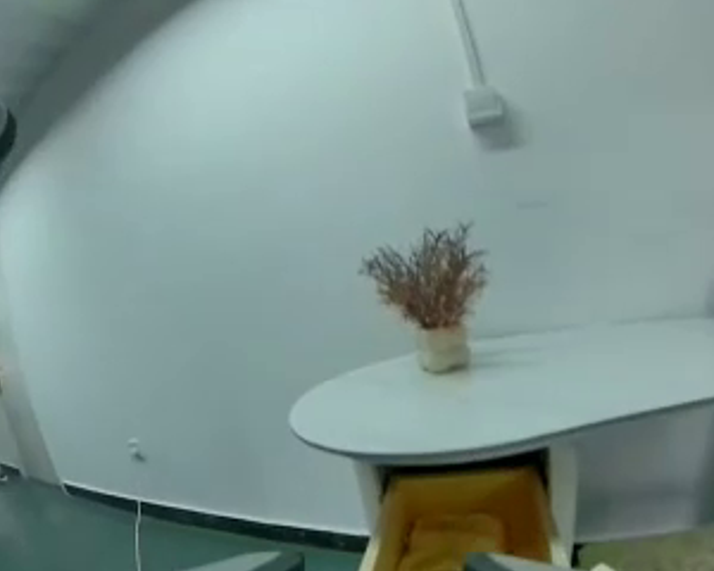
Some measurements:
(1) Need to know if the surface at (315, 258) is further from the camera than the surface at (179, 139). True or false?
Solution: False.
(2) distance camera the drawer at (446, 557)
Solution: 40.0 cm.
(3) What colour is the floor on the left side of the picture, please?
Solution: The floor on the left is dark green.
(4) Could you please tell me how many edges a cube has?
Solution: A cube has twelve edges.
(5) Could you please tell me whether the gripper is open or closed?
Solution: It is open.
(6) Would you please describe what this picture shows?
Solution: A robot's gripper faces a white table with a rounded end, which has a pot of dried reddish-brown plants on top and an open drawer underneath, against a plain pale wall.
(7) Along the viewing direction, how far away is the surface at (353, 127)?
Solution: 103.0 cm.
